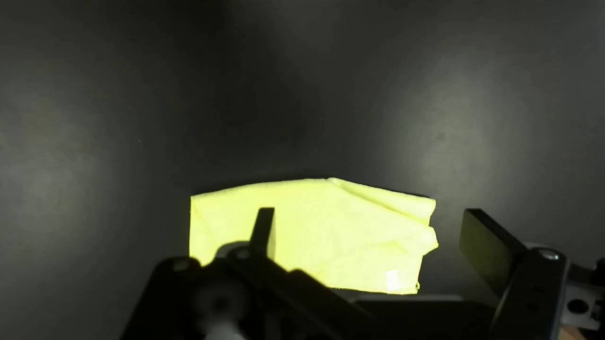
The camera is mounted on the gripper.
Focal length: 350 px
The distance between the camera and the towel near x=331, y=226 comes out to 53.1 centimetres.
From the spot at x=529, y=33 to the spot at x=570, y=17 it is 6.1 centimetres.
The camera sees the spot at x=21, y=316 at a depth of 52.9 centimetres.
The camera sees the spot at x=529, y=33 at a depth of 48.9 centimetres.
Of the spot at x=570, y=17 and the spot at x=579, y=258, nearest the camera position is the spot at x=570, y=17.
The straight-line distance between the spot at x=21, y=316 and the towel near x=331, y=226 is 49.2 centimetres.
